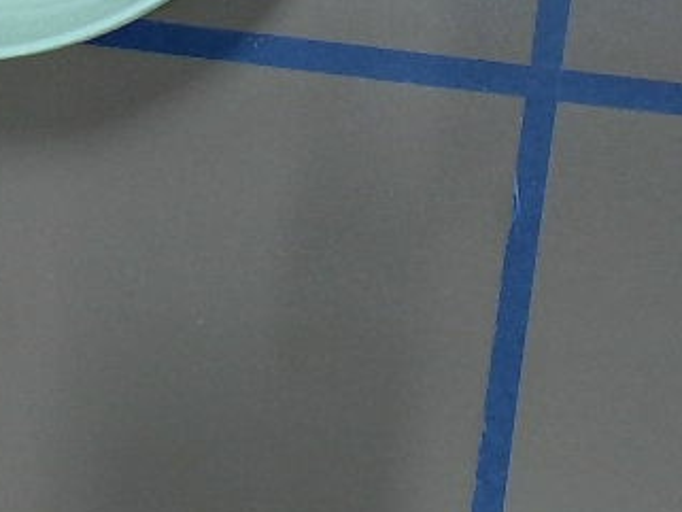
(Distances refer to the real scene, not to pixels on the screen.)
- How far from point x=249, y=332 is point x=387, y=343?
- ~4.4 centimetres
- Estimate depth: point x=419, y=60.
- ~31.3 centimetres
- Say the depth of point x=387, y=343.
- ~30.8 centimetres
- How far is point x=583, y=500 from me, looking through this camera?
- ~29.7 centimetres
